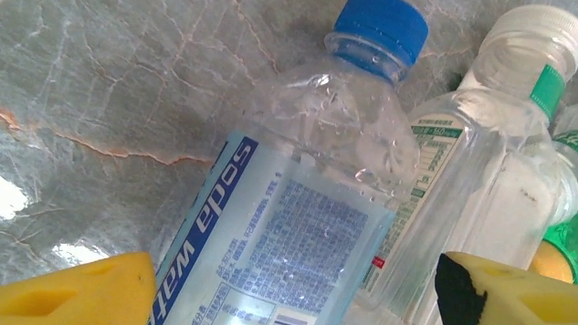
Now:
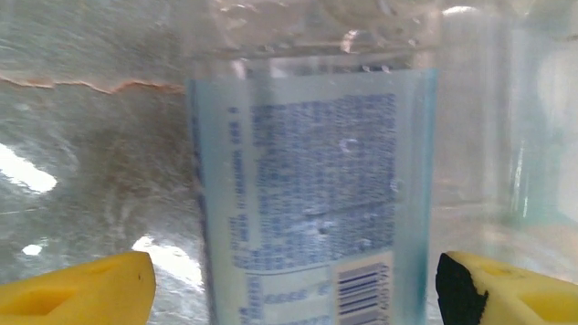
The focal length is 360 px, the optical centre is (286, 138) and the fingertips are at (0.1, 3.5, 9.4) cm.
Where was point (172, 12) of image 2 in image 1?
[223, 108]
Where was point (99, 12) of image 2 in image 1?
[170, 104]
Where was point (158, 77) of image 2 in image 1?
[205, 154]
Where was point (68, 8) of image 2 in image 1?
[149, 100]
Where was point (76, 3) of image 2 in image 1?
[155, 97]
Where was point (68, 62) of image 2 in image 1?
[142, 139]
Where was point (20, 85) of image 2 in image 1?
[103, 153]
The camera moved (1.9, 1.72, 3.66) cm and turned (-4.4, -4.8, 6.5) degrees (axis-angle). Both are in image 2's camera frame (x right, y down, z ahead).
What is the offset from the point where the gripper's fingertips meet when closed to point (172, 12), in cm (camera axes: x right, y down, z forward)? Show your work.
Same point in image 1: (223, 108)
Lens distortion: small
With the camera's turn undone = (223, 108) rotated by (4.4, 4.8, -6.5) degrees = (249, 86)
Disparity in x = 249 - 172 = 77 px
Pixels from centre = 249 - 286 = -37 px
Depth = (focal length * move right - pixels from centre * move ahead) / disparity = (360 * 1.9 - (-37) * 3.66) / 77 = (684 - (-135.42)) / 77 = 819.42 / 77 = 10.6 cm
Right of the camera = (x - centre x) * depth / focal length = (172 - 286) * 10.6 / 360 = -3.4 cm
Down from the camera = (y - centre y) * depth / focal length = (12 - 138) * 10.6 / 360 = -3.7 cm
From the fingertips = (right, down, depth) - fingertips = (-3.4, -3.7, 10.6) - (0.1, 3.5, 9.4) = (-3.5, -7.2, 1.2) cm
If I closed now, would that point be between the fingertips? no
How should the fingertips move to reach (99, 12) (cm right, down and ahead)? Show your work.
Same point in image 1: (170, 104)
Lens distortion: small
With the camera's turn undone = (170, 104) rotated by (4.4, 4.8, -6.5) degrees = (197, 89)
Disparity in x = 197 - 99 = 98 px
Pixels from centre = 197 - 286 = -89 px
Depth = (focal length * move right - pixels from centre * move ahead) / disparity = (360 * 1.9 - (-89) * 3.66) / 98 = (684 - (-325.74)) / 98 = 1009.74 / 98 = 10.3 cm
Right of the camera = (x - centre x) * depth / focal length = (99 - 286) * 10.3 / 360 = -5.4 cm
Down from the camera = (y - centre y) * depth / focal length = (12 - 138) * 10.3 / 360 = -3.6 cm
From the fingertips = (right, down, depth) - fingertips = (-5.4, -3.6, 10.3) - (0.1, 3.5, 9.4) = (-5.5, -7.1, 0.9) cm
If I closed now, would that point be between the fingertips? no
